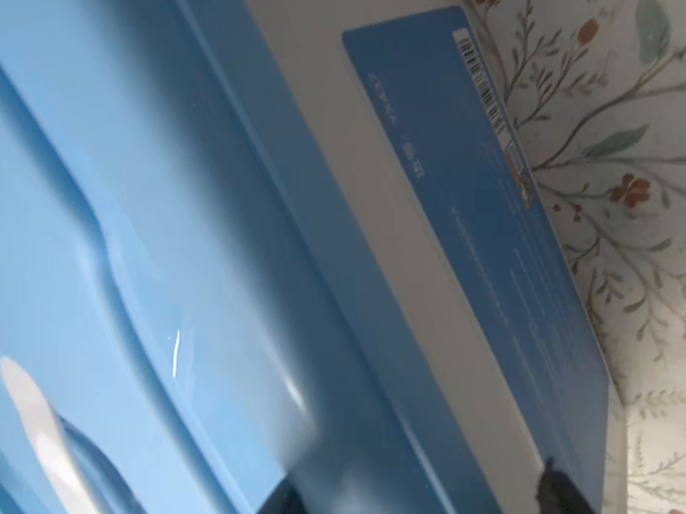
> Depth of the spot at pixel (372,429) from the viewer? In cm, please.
7.8
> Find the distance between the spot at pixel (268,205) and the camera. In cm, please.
7.3
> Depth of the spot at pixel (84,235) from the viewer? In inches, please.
3.7
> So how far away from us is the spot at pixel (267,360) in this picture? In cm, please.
7.8
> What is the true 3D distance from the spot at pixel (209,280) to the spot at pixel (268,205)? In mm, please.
14
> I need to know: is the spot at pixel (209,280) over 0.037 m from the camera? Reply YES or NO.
YES
